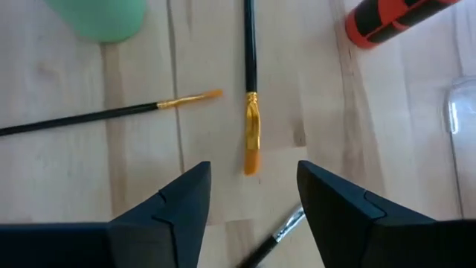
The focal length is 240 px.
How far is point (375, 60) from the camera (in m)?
0.185
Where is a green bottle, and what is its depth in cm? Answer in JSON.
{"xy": [105, 21], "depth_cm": 13.1}
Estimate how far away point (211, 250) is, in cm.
15.5
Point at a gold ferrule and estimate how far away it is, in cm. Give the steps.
Pixel: (253, 121)
Endpoints: (252, 92), (252, 149)
Size in the image = 149 - 92 = 57 px
Physical size ≈ 3.8 cm
Depth = focal length × physical size / size in the image = 240 × 3.8 / 57 = 16.0 cm
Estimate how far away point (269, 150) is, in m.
0.166
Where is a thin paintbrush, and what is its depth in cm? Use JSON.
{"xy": [116, 112], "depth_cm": 15.1}
